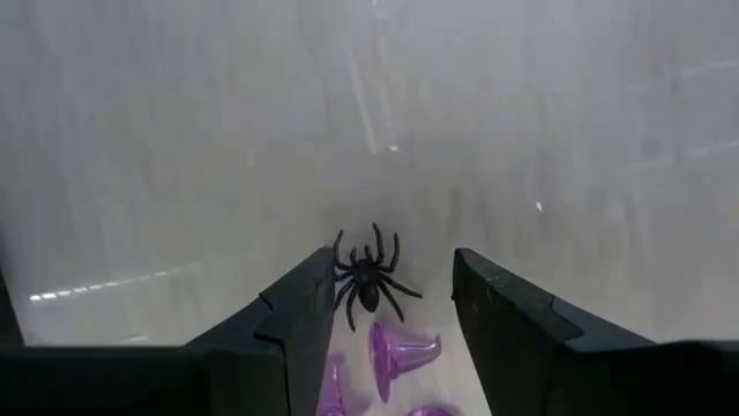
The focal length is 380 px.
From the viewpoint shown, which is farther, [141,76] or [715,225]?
[141,76]

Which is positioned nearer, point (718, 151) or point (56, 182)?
point (718, 151)

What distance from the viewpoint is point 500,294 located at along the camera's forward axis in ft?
0.257

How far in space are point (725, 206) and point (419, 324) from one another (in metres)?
0.092

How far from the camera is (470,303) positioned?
93mm

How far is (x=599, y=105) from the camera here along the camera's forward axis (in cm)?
10.6

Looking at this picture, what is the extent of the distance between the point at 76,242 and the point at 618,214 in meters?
0.183

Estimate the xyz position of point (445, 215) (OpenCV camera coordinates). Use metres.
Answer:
(0.024, 0.003, 0.116)

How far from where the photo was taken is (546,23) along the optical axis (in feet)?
0.350

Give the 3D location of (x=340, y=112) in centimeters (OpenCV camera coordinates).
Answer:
(-0.9, -2.9, 11.8)

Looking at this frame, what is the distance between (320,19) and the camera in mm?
117

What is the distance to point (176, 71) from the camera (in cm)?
12.6

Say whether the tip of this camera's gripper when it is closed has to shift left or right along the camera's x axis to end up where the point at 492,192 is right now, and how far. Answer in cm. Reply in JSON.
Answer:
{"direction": "right", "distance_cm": 2.7}

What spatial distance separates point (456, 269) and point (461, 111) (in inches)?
1.85

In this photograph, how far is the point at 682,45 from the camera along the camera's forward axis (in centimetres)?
10.2

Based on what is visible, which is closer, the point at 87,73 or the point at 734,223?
the point at 734,223

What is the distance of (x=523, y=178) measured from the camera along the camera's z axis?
0.365 feet

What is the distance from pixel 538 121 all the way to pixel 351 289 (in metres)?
0.076

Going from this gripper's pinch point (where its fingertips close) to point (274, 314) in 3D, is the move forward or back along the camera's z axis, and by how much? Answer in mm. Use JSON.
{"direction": "back", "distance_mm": 42}

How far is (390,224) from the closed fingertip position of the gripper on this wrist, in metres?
0.016

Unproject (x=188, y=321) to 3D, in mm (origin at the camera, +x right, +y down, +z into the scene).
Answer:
(-64, 41, 133)

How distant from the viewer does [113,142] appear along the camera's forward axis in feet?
0.433

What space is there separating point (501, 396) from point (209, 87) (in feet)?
0.403

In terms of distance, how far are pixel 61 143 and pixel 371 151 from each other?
11.4cm

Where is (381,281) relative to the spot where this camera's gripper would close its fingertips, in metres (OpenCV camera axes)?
(-0.006, 0.005, 0.009)
